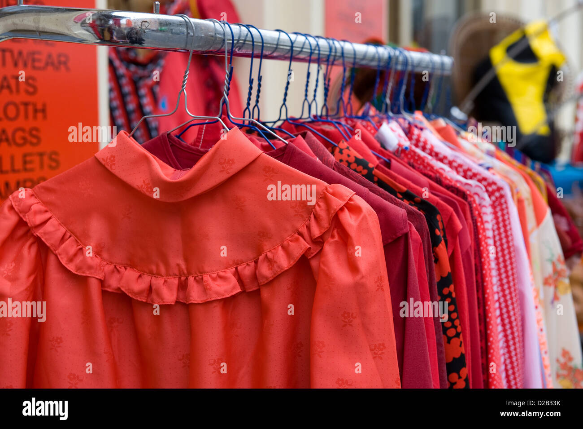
Seen from the camera, the silver wire hanger @ <227, 86> lies at a depth of 111.7 cm.
The photo places the ruffle trim @ <182, 282> at a depth of 108.4 cm.
